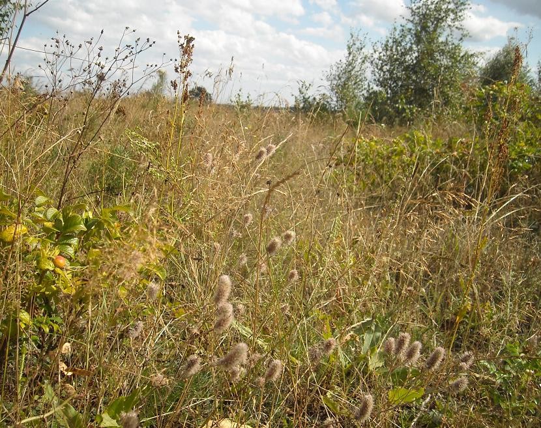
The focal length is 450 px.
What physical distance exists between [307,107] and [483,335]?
29.9ft

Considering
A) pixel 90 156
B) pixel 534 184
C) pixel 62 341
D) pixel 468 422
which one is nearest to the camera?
pixel 62 341

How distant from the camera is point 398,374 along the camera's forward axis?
5.88 ft

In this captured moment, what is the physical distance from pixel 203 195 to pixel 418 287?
4.25 feet

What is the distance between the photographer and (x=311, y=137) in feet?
20.8

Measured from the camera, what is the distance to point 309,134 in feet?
21.2

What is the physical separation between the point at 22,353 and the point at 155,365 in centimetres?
42

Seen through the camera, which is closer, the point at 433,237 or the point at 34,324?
the point at 34,324

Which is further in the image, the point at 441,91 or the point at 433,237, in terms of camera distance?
the point at 441,91

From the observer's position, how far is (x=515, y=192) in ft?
13.0

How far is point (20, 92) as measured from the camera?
7.57 ft

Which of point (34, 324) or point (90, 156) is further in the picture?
point (90, 156)

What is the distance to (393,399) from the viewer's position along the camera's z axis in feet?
4.92

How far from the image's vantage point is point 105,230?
1516mm

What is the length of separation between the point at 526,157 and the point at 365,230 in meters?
2.40

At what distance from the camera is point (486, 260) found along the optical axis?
108 inches

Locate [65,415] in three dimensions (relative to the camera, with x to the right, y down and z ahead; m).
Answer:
(-0.52, 0.52, 1.14)

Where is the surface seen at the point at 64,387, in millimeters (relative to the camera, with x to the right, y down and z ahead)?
(-630, 531, 1362)

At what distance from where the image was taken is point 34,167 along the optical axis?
7.10 ft

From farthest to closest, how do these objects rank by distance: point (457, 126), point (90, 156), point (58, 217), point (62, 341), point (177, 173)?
point (457, 126) > point (90, 156) > point (177, 173) > point (58, 217) > point (62, 341)

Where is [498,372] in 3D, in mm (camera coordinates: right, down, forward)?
(970, 673, 1895)

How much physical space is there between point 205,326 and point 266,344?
0.88 feet

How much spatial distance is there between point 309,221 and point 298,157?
1458 mm
